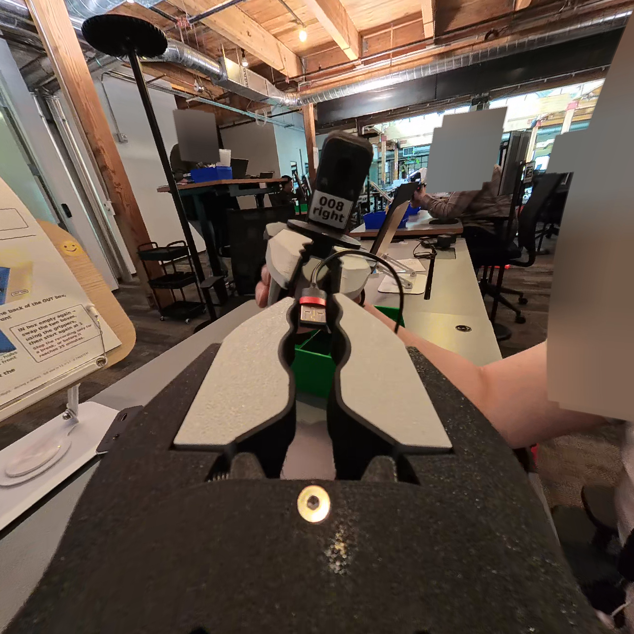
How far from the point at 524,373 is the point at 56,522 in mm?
591

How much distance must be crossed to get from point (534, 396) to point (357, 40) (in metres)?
6.630

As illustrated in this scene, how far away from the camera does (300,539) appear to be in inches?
1.76

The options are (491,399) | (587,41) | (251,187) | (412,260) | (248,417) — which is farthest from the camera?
(587,41)

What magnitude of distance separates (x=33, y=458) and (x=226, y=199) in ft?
8.999

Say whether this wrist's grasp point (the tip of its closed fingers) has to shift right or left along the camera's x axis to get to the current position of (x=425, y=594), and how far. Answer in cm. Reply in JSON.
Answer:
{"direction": "right", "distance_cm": 1.7}

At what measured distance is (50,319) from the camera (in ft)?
1.207

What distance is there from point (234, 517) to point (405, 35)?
6.802 meters

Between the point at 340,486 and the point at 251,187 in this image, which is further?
the point at 251,187

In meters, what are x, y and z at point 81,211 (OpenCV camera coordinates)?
(-2.949, -1.323, 3.324)

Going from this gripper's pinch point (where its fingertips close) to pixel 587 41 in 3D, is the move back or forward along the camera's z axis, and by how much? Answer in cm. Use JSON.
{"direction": "forward", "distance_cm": 388.4}

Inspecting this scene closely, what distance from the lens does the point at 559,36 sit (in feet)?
12.660

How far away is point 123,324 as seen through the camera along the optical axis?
0.443m

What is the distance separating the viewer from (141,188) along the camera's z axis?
14.991 feet

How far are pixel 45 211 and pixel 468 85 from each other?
688.1 centimetres

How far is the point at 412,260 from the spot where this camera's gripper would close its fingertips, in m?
1.319

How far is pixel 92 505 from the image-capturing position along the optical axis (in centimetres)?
5.2

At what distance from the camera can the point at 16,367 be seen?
331 millimetres

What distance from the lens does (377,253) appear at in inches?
36.50

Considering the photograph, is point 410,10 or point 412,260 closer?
point 412,260

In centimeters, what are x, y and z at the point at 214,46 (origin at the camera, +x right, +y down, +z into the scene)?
(-175.2, -461.4, 453.0)

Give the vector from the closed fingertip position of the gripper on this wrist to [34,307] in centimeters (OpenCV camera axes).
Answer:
(-37.9, -0.5, 21.4)

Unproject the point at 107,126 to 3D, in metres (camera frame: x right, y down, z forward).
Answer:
(-1.863, -1.690, 2.361)

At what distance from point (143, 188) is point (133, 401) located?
541.9 cm

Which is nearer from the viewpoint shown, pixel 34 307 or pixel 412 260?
pixel 34 307

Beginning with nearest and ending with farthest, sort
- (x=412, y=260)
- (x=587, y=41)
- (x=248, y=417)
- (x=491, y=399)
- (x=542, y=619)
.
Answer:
1. (x=542, y=619)
2. (x=248, y=417)
3. (x=491, y=399)
4. (x=412, y=260)
5. (x=587, y=41)

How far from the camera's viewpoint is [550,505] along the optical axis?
0.929 meters
